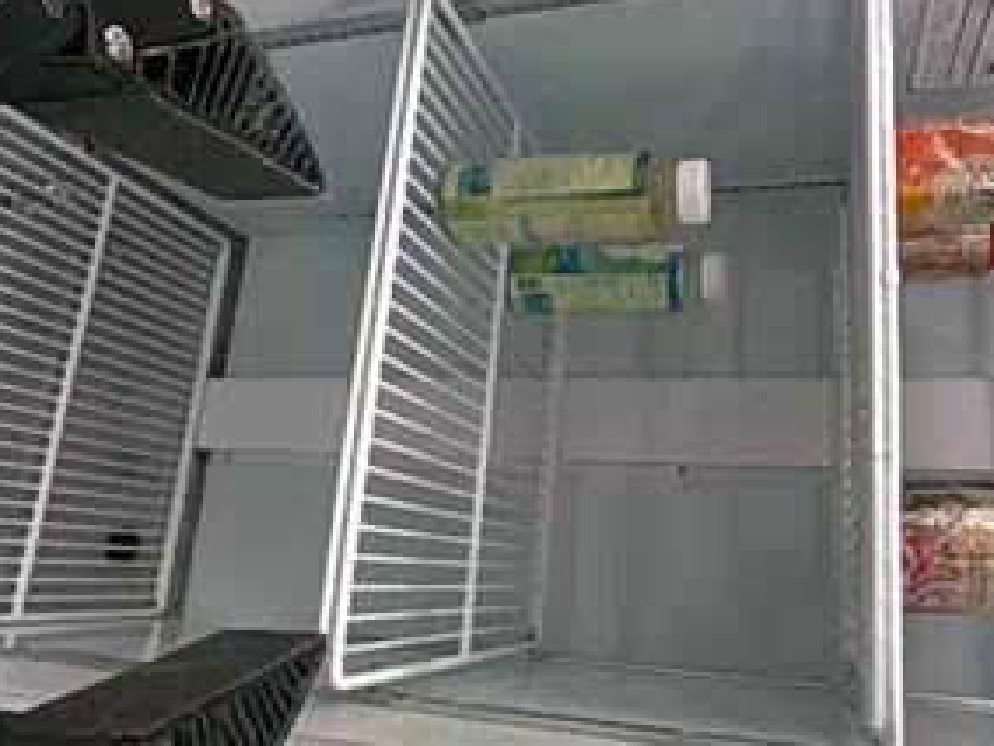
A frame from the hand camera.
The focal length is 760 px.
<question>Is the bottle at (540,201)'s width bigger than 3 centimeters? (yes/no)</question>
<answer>Yes</answer>
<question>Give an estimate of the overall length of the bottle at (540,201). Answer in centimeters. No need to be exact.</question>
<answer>18 centimeters</answer>
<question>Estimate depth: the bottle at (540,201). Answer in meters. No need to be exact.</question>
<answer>0.50 meters</answer>
